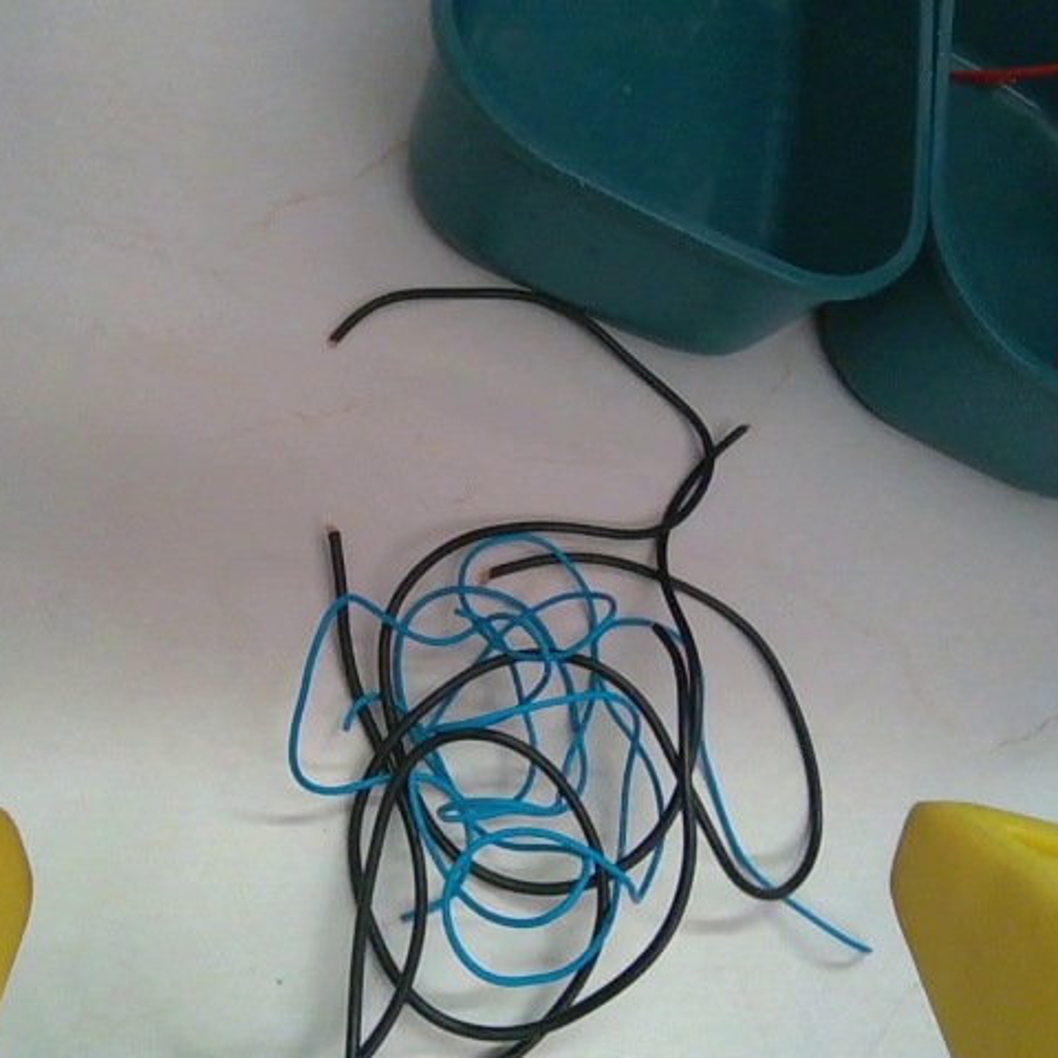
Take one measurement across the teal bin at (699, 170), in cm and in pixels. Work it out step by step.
True size ≈ 16.1 cm
Edge pixels: (413, 176), (926, 176)
Size in the image = 926 - 413 = 513 px
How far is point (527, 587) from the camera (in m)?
0.25
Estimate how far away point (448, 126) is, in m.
0.24
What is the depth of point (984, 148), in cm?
39.6
